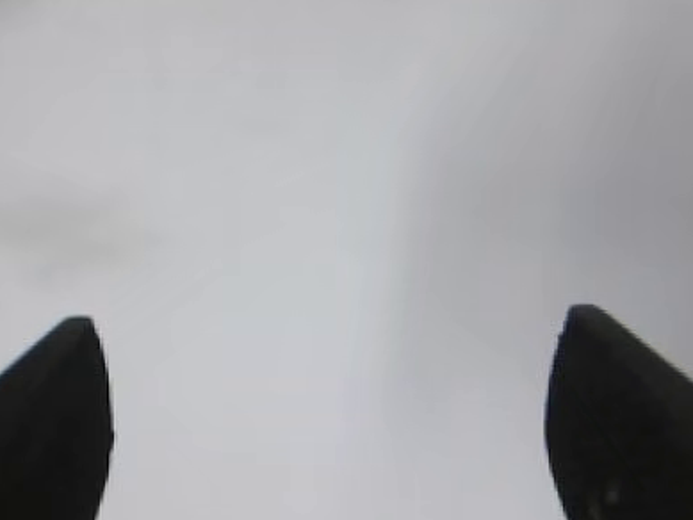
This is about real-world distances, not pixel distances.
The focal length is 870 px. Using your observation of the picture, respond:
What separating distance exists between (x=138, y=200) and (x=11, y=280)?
0.192 ft

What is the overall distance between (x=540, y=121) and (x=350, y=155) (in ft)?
0.222

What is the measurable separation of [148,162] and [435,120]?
0.347ft

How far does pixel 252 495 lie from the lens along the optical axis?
1.129ft

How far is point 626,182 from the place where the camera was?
304 mm

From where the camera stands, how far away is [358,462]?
337 millimetres

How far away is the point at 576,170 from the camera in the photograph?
0.304 m

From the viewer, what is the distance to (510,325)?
320 millimetres

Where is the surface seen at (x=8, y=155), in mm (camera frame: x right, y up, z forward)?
(-125, 39, 322)

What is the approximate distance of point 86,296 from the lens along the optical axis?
0.332 meters

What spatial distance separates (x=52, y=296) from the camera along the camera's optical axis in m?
0.333

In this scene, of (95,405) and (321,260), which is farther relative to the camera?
(321,260)

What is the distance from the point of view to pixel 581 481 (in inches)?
4.35

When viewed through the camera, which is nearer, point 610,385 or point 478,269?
point 610,385

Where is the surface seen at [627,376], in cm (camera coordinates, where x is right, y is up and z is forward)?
(3.1, -1.3, 9.9)

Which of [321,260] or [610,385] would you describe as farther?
[321,260]

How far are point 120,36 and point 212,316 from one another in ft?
0.353

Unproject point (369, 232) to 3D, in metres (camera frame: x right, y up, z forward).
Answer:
(0.008, 0.010, 0.317)

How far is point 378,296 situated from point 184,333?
0.246ft

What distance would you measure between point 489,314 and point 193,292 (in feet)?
0.360

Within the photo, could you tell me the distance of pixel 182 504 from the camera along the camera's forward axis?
0.347 m
